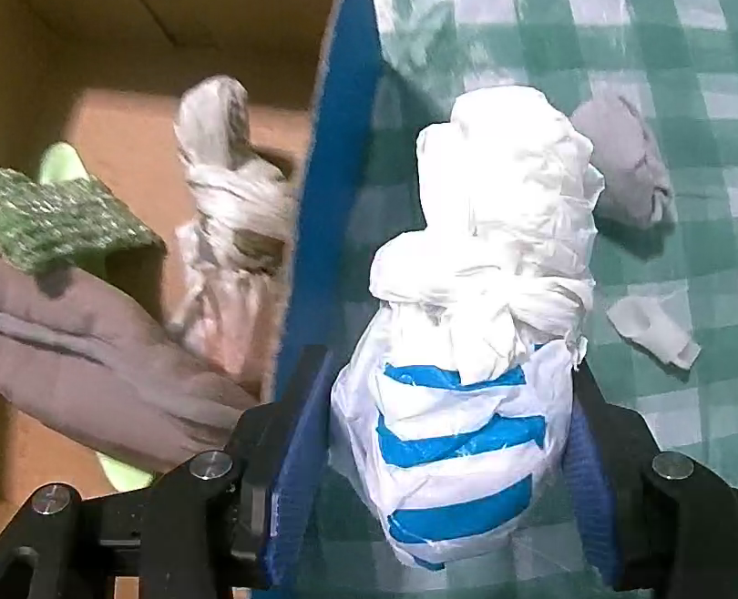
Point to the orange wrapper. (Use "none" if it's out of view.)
none
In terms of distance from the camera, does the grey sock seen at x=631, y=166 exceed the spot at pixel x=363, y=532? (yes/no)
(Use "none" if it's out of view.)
no
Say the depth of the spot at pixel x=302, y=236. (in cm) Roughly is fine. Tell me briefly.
17 centimeters.
